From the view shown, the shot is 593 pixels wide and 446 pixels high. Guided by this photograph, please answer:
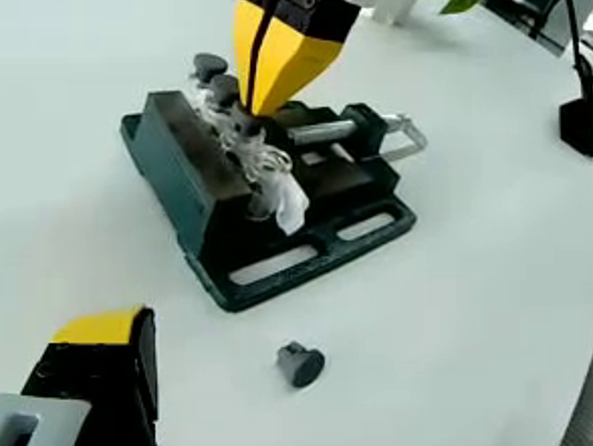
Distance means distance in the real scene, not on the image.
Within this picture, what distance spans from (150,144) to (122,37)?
0.170 m

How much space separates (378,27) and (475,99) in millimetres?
207

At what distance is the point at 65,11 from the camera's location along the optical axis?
1.000 ft

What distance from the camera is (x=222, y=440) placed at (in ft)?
0.476

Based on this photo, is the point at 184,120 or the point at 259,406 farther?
the point at 184,120

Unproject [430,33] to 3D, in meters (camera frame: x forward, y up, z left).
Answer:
(0.737, 0.365, -0.256)

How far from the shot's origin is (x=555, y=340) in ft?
0.792

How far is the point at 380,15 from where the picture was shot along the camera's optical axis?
0.630 m

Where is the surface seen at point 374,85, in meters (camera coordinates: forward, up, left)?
(0.433, 0.146, -0.082)

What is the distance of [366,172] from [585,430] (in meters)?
0.227

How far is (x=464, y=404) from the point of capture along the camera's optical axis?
189mm

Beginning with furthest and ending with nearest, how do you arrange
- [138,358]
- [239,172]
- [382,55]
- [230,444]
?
1. [382,55]
2. [239,172]
3. [230,444]
4. [138,358]

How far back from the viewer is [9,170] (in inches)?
7.29

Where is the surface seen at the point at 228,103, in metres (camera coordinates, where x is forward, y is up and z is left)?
(0.197, 0.056, 0.033)

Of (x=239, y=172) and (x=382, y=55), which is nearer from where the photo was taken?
(x=239, y=172)

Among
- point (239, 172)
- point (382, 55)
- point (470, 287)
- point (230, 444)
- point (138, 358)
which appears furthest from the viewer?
point (382, 55)

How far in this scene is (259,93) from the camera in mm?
171

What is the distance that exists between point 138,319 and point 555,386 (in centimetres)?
23.3

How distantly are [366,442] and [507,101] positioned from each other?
0.612 meters

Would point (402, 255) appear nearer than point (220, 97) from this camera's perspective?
No

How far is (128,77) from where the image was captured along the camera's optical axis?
0.279 meters

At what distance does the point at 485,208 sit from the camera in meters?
0.333

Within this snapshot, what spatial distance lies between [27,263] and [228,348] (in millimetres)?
95
